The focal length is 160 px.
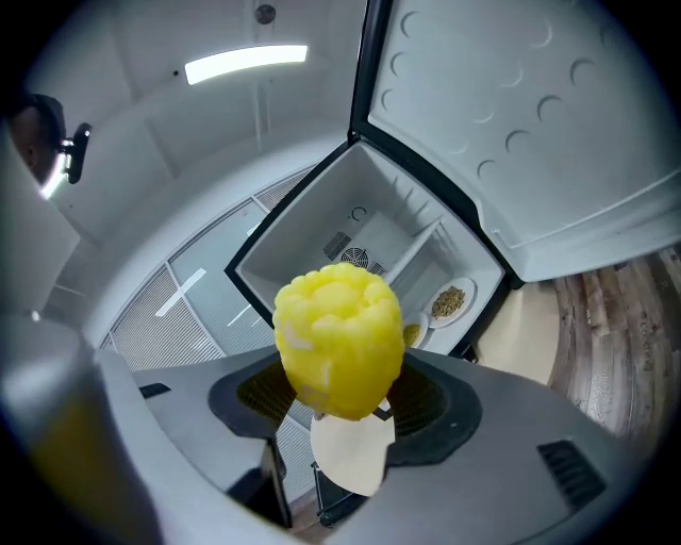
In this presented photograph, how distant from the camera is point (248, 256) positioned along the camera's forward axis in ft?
0.95

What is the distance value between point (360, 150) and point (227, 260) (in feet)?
4.84

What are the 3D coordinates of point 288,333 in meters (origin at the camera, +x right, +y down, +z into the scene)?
(-0.022, 0.028, 0.064)

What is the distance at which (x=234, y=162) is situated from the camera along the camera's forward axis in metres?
1.68

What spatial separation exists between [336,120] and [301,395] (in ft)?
11.90

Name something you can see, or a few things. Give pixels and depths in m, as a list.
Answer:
- corn (342, 339): 0.059 m
- fridge (363, 240): 0.477 m

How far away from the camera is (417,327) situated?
35.7 cm

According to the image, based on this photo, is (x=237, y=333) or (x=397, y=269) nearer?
(x=397, y=269)

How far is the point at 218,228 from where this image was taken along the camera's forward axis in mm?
1358

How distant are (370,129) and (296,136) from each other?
2.67 m

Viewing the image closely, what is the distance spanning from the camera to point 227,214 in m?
1.42

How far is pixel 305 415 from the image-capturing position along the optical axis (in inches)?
40.08

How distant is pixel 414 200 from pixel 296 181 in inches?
71.76

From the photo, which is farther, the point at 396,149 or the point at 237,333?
the point at 237,333

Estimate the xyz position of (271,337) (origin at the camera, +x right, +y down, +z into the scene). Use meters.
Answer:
(-0.551, 0.548, 1.150)

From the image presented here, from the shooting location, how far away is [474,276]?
315 mm

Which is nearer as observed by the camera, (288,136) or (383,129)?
(383,129)

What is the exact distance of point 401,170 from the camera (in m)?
0.27
